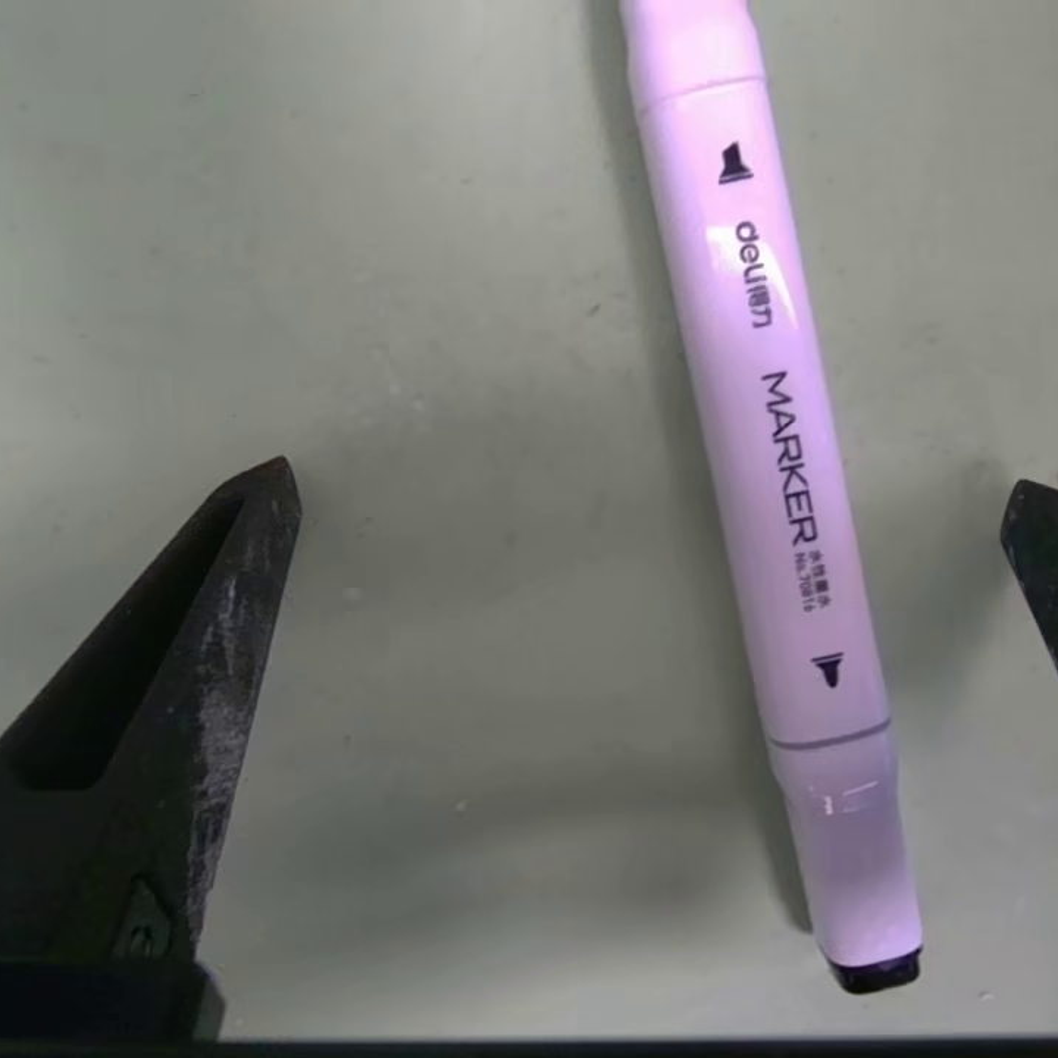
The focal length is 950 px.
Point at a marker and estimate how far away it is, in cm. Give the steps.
Pixel: (698, 78)
Opposite edges: (719, 501), (842, 476)
Span in pixels = √((842 - 719)² + (501 - 476)²) = 126 px
Real span ≈ 1.5 cm
Depth = focal length · real span / span in pixels = 950 · 1.5 / 126 = 11.3 cm
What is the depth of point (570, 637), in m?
0.13
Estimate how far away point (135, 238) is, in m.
0.12
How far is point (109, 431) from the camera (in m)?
0.13
